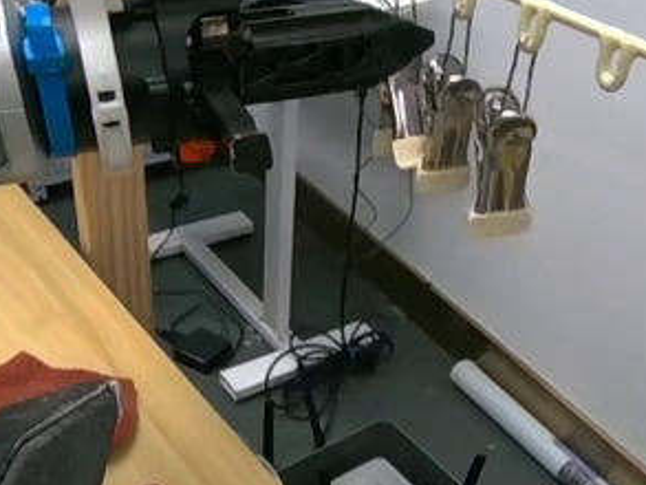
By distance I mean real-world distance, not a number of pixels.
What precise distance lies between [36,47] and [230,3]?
6.6 cm

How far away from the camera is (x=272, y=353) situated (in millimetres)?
1386

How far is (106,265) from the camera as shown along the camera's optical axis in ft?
1.993

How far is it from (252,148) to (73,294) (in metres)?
0.313

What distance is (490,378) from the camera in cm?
139.0

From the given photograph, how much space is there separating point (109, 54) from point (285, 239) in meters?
1.031

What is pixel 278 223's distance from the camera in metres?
1.295

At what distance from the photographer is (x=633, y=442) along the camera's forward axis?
1.175 m

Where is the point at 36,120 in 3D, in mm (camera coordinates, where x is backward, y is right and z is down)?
(-287, -94, -40)

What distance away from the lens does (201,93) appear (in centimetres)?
29.2

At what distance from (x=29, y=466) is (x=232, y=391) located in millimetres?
1240

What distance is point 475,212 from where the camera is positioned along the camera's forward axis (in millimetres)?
298

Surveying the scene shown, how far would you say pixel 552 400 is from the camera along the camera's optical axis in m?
1.282

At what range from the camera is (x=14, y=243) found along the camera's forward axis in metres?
0.605

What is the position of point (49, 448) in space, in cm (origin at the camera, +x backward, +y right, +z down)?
(-8.0, -2.6, 1.9)

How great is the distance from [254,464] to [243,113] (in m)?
0.207

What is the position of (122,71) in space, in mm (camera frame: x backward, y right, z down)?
(-284, -65, -55)

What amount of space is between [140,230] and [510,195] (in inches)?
14.50
